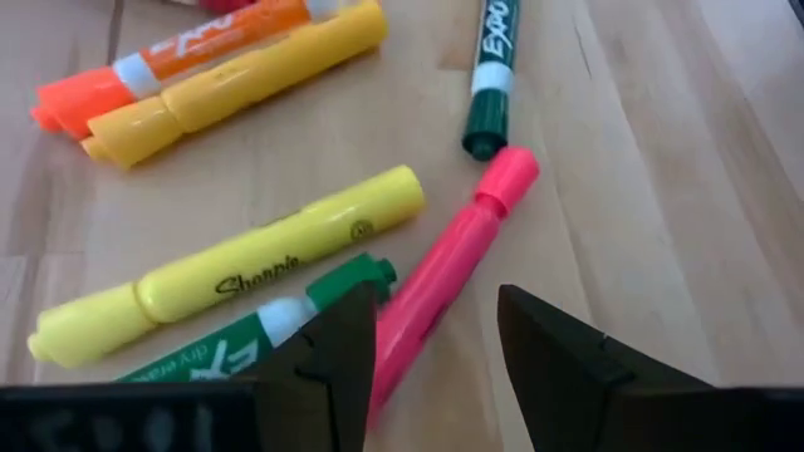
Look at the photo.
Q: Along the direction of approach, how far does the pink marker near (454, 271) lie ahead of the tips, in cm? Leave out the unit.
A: 2.9
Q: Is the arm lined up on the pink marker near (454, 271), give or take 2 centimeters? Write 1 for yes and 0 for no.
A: 1
